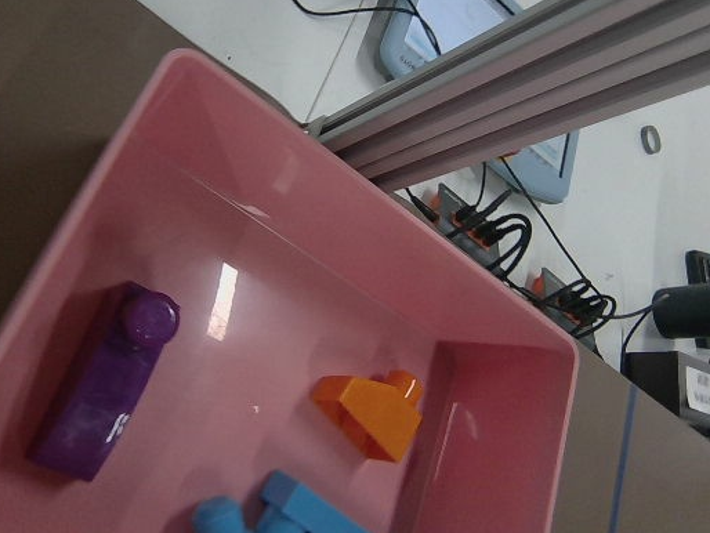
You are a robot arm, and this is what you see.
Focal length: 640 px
(1) Work out how long the purple block at pixel (137, 319) is. Answer in centimeters.
Solution: My estimate is 9.4 cm.
(2) Order the small light-blue block at pixel (288, 495) and the purple block at pixel (137, 319) by distance to the camera: which is closest?
Solution: It's the purple block.
(3) is the purple block at pixel (137, 319) thinner than 2 cm across
Write 1 for yes and 0 for no.
Solution: 0
